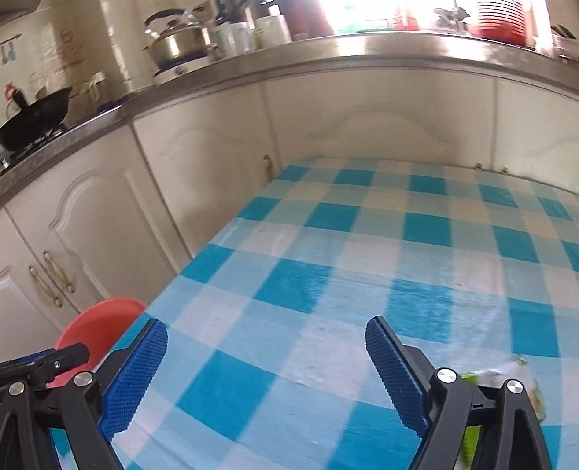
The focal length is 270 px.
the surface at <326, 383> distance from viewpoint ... 15.8 centimeters
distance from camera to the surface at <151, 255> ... 74.4 centimeters
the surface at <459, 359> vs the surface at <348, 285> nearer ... the surface at <459, 359>
